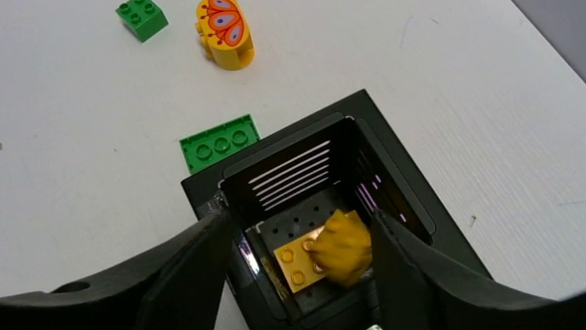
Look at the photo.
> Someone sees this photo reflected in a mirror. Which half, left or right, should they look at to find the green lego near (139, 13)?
Right
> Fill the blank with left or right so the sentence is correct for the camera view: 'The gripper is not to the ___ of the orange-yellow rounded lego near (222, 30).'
Left
